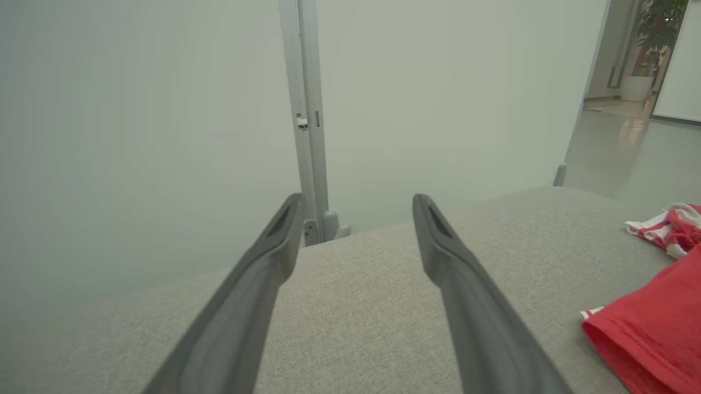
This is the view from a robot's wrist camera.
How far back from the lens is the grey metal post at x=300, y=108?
Somewhere near 57.2 cm.

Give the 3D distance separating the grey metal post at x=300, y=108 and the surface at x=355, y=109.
Around 13.2 cm, point to point.

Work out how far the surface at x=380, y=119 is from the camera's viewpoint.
65.9 cm or so.

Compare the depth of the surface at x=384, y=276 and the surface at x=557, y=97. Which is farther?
The surface at x=557, y=97 sits farther back.

